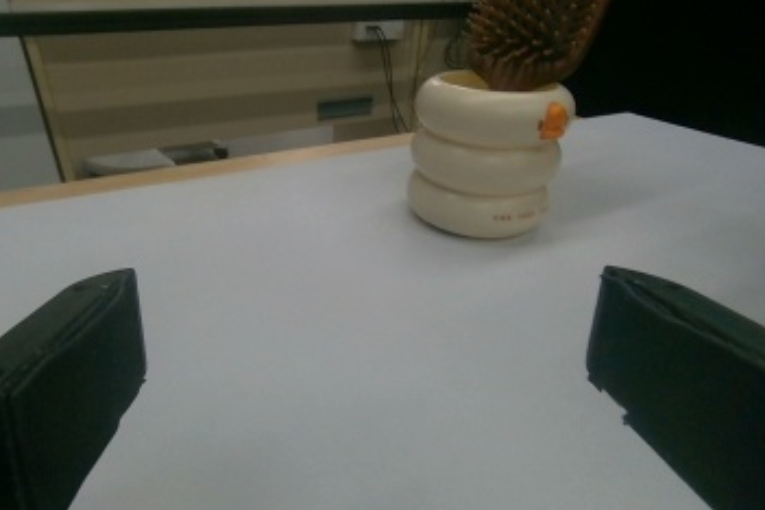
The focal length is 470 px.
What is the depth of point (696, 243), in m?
0.329
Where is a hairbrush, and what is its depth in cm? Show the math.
Pixel: (532, 31)
Endpoints: (471, 43), (589, 43)
Size in the image = 589 - 471 = 118 px
Physical size: about 7.5 cm
Depth = focal length * physical size / size in the image = 470 * 7.5 / 118 = 29.9 cm
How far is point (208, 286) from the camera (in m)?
0.284
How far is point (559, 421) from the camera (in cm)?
19.8
